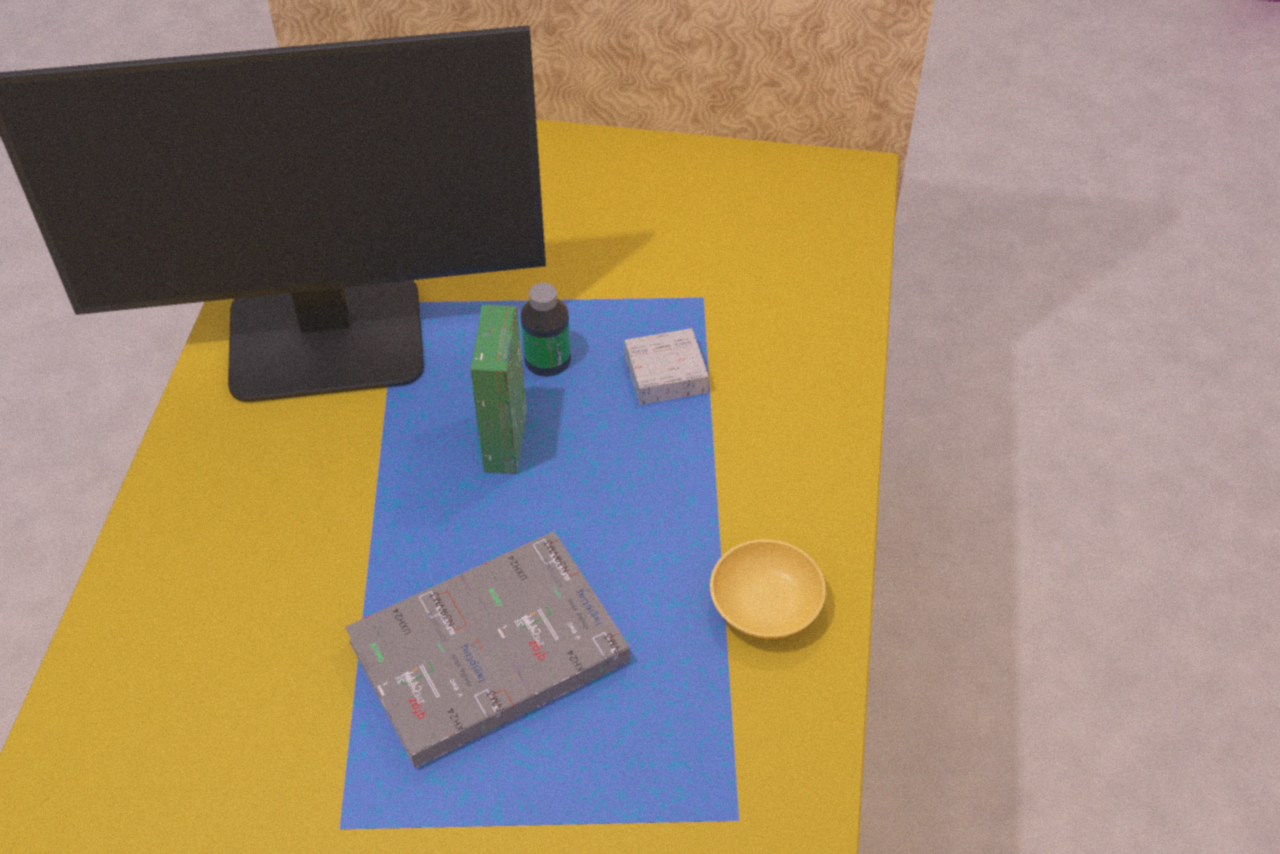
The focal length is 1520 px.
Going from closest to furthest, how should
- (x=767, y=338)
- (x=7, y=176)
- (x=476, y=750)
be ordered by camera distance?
(x=476, y=750), (x=767, y=338), (x=7, y=176)

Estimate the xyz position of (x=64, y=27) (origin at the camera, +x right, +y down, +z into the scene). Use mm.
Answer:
(-1217, -844, 3204)

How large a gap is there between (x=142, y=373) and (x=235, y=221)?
3.579 feet

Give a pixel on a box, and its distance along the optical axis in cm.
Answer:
(499, 388), 152.6 cm

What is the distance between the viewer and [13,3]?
3.258 meters

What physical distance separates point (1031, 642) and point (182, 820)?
132.9 centimetres

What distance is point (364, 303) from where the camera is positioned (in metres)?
1.783

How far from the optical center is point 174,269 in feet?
5.368

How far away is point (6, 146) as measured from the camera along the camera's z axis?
148.2 cm

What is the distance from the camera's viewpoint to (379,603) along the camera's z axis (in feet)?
5.031

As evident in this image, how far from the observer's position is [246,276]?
1659 mm

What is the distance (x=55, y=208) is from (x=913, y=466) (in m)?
1.419

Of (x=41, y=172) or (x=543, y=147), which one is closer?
(x=41, y=172)

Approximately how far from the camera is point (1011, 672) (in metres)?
2.227

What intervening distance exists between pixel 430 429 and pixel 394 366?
3.81 inches

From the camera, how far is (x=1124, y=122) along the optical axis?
3.010 meters

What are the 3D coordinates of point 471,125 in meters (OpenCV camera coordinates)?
(-0.172, -0.307, 1.544)

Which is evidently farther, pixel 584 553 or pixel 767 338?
pixel 767 338
